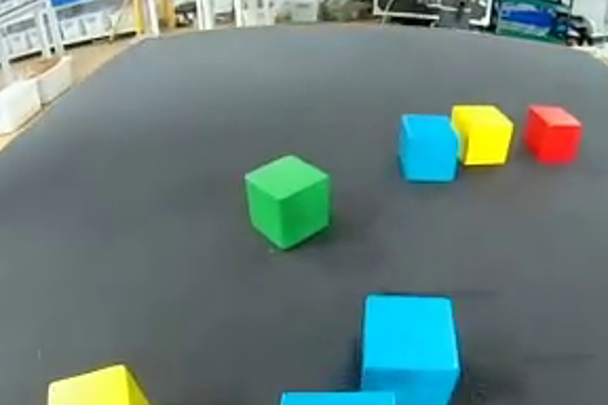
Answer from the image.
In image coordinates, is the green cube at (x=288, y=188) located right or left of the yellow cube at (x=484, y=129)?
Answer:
Left.
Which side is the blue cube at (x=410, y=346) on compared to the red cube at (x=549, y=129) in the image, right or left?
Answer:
Left.
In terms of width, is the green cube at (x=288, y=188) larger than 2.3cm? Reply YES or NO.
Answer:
YES.
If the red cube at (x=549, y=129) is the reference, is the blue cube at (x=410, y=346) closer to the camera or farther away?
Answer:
Closer.
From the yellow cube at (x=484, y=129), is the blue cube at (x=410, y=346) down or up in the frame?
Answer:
Down.
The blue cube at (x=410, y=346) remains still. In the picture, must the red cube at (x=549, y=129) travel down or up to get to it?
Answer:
Down.
